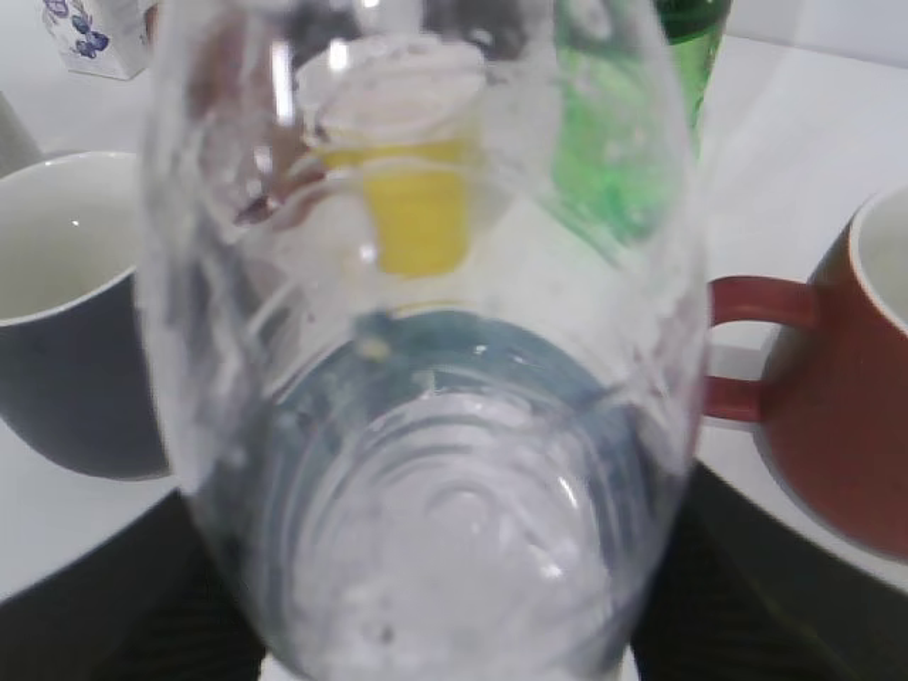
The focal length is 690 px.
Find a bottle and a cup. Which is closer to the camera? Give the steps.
Bottle: pixel (691, 21), depth ≈ 21.8 cm
Cup: pixel (74, 386), depth ≈ 19.8 cm
Compare the depths: 19.8 < 21.8
Answer: cup
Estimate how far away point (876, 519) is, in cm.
18.0
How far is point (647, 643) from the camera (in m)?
0.099
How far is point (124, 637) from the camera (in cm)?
6.1
